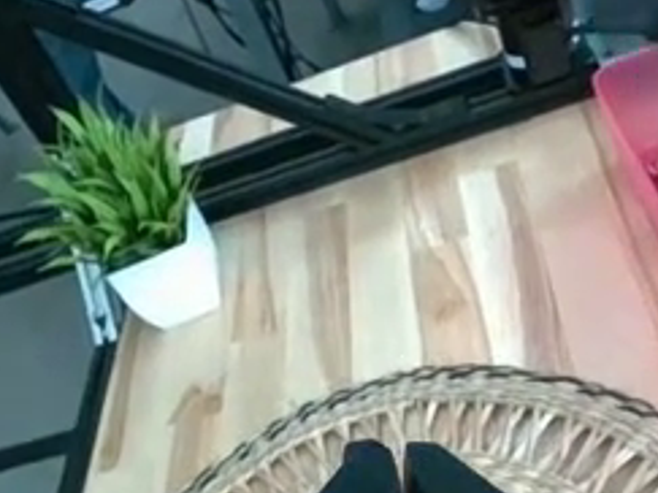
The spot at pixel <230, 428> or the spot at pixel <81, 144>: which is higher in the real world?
spot at pixel <81, 144>
